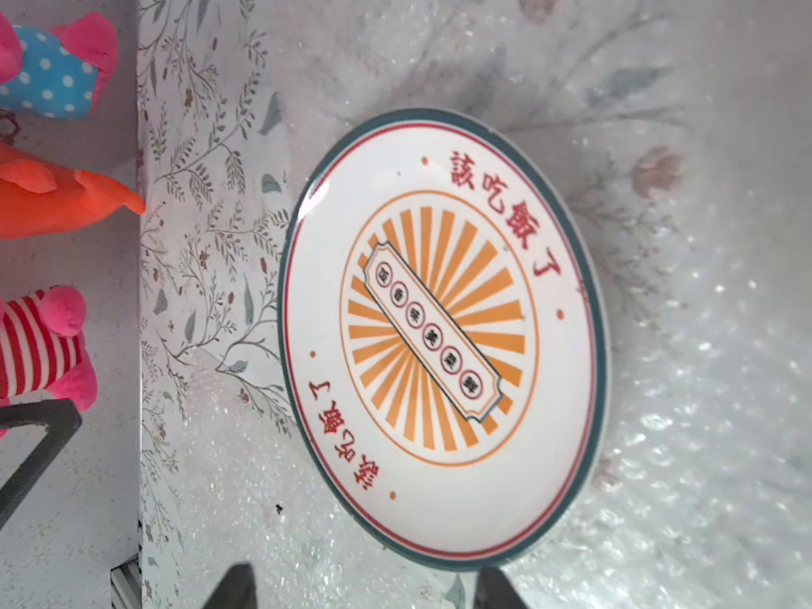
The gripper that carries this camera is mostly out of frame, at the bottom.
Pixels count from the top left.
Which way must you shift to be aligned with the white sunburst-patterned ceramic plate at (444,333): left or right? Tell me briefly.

Right.

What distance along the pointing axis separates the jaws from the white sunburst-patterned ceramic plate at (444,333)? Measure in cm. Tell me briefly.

The white sunburst-patterned ceramic plate at (444,333): 13.6 centimeters.

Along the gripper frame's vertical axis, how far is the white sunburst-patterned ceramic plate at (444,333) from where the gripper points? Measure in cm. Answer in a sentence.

It's 2.5 centimeters down.

